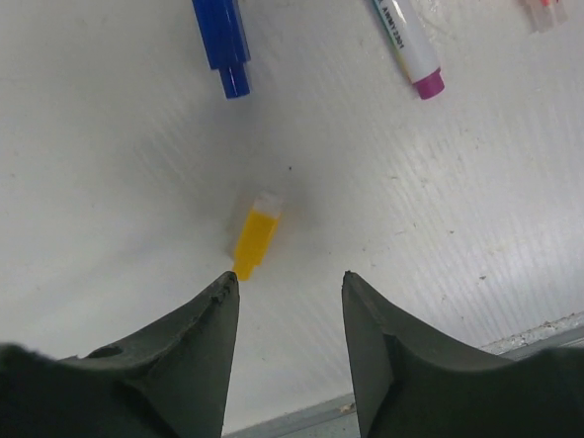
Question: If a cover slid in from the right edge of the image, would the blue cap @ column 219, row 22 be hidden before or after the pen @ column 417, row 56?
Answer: after

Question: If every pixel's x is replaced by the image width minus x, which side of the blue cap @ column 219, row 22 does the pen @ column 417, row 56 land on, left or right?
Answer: left

